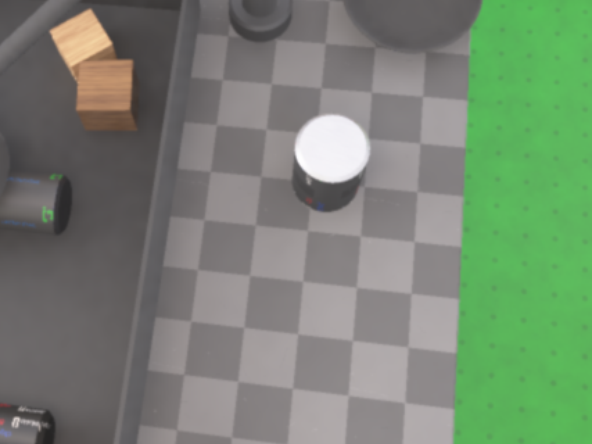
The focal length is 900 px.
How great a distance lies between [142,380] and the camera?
0.915 meters

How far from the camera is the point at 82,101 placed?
0.966 m

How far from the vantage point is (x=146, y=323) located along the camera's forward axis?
2.957ft

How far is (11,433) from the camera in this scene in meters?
0.861

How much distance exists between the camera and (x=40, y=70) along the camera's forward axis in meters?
1.040

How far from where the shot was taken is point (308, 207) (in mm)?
1002
